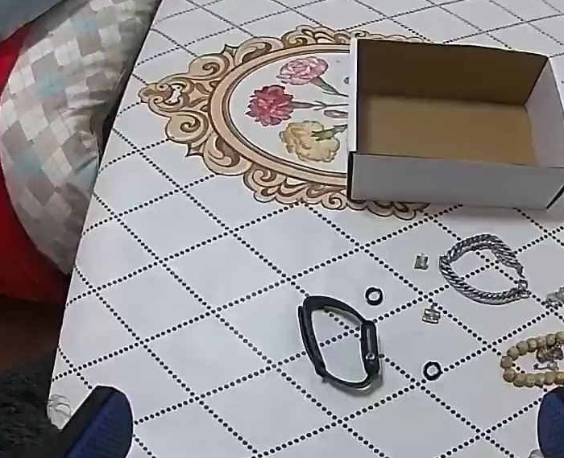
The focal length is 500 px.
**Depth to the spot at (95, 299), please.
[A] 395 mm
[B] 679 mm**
[A]

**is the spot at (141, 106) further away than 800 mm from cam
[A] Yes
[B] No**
[B]

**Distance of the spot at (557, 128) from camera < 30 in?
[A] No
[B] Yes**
[B]

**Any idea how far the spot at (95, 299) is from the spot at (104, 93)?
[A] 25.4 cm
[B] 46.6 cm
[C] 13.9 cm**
[A]

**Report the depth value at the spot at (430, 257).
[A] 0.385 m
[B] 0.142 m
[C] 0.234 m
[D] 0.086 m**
[A]

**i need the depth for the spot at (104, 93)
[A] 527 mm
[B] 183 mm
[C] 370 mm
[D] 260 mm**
[A]

